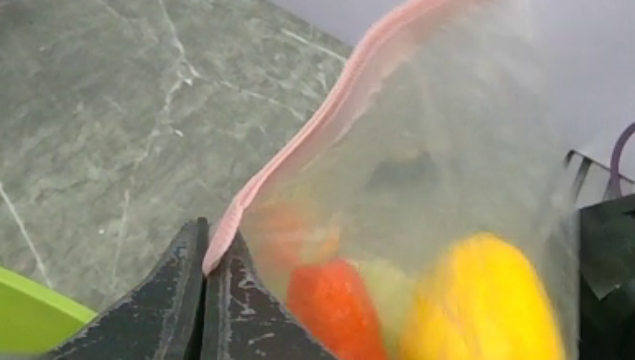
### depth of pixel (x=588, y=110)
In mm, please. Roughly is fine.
712

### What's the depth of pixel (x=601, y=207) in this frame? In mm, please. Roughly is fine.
433

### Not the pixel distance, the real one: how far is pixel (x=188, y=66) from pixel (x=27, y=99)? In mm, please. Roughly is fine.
157

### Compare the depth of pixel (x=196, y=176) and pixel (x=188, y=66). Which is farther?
pixel (x=188, y=66)

